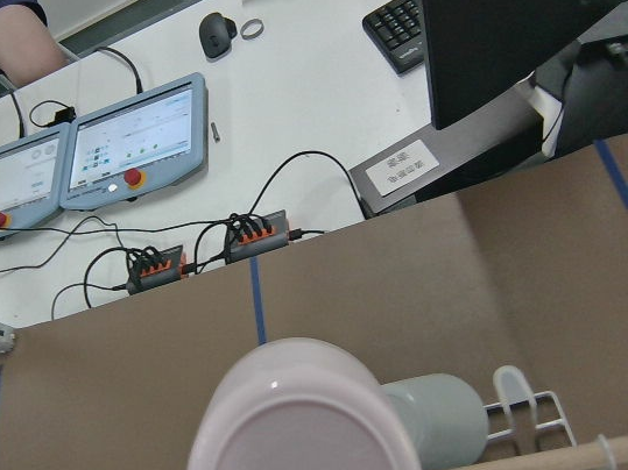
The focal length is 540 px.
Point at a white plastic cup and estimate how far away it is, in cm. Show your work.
Location: (303, 438)
Opposite edges: (199, 427), (402, 427)
Span in the image = 402 - 199 = 203 px
Physical span ~ 5.3 cm
Distance from the camera = focal length * physical span / span in the image = 540 * 5.3 / 203 = 14.1 cm
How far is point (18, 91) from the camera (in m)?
1.28
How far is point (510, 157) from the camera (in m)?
0.68
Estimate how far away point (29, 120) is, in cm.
120.4
